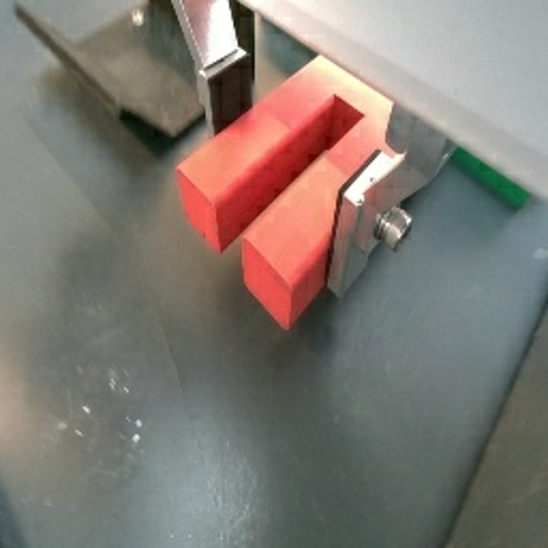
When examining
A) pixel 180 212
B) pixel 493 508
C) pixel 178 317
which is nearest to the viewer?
pixel 493 508

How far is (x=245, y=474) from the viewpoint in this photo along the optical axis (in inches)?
5.27

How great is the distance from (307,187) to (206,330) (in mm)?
70

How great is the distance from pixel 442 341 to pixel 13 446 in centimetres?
19.2

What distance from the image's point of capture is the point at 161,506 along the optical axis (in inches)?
5.06

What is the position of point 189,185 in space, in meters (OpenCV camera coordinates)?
(-0.032, -0.027, 0.137)

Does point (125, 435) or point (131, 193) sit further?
point (131, 193)

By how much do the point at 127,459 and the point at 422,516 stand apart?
0.388 feet

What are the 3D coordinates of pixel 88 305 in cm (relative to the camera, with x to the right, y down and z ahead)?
(-8.9, 1.2, 16.6)

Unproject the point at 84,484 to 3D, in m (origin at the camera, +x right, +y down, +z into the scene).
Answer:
(-0.073, 0.063, 0.131)

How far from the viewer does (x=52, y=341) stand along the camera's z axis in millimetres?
157

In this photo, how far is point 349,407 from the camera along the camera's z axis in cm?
14.5

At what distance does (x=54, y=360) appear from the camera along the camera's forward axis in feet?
0.502

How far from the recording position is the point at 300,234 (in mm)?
122

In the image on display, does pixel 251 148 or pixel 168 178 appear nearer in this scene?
pixel 251 148

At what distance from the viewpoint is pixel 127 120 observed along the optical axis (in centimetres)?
22.5

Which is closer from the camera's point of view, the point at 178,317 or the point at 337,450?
the point at 337,450

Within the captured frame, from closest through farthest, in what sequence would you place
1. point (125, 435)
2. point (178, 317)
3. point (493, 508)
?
point (493, 508) < point (125, 435) < point (178, 317)

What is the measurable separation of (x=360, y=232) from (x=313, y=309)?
59 millimetres

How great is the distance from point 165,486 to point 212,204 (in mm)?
86

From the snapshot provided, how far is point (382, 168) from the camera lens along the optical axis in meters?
0.105

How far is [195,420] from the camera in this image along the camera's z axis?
0.143 meters

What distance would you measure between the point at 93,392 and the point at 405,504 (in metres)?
0.135
